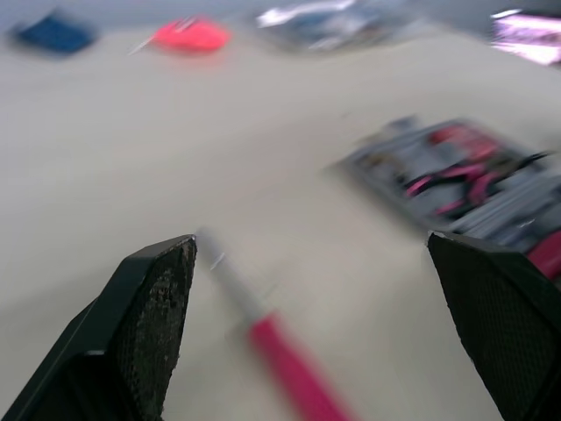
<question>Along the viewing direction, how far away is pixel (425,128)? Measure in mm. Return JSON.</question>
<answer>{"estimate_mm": 392}</answer>
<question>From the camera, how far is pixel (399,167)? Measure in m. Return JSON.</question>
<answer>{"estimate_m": 0.319}</answer>
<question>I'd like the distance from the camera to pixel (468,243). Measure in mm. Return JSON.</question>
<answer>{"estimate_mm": 82}</answer>
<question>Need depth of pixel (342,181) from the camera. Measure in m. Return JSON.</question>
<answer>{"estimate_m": 0.313}</answer>
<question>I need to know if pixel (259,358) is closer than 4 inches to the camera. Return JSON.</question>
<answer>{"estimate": false}</answer>
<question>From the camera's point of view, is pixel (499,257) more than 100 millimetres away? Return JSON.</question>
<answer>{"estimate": false}</answer>
